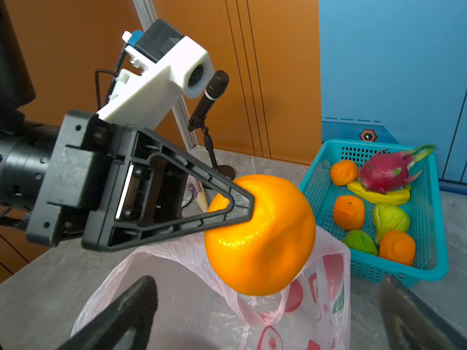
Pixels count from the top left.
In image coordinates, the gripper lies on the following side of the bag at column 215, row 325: right.
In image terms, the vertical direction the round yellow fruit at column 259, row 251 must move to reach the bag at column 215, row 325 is down.
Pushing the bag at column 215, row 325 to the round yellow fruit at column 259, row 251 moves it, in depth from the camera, closer
